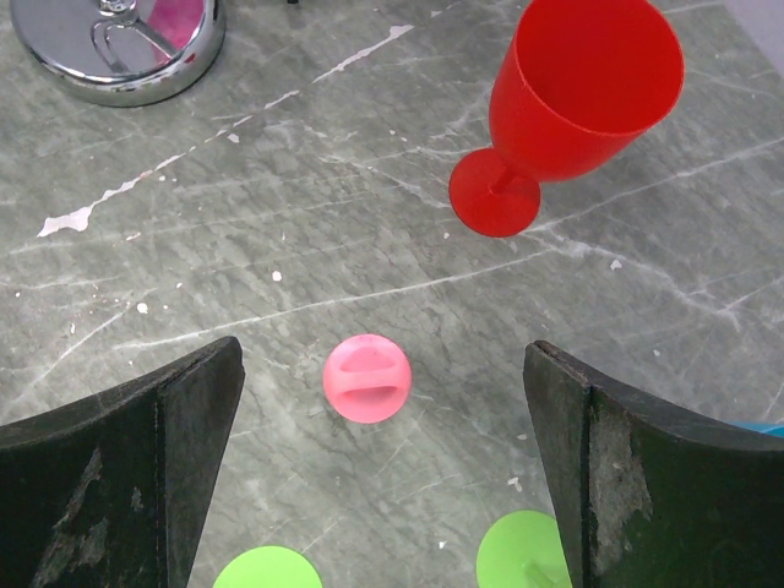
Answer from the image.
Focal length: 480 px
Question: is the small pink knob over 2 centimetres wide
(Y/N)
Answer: Y

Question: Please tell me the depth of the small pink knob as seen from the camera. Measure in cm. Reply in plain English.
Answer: I'd say 21.8 centimetres.

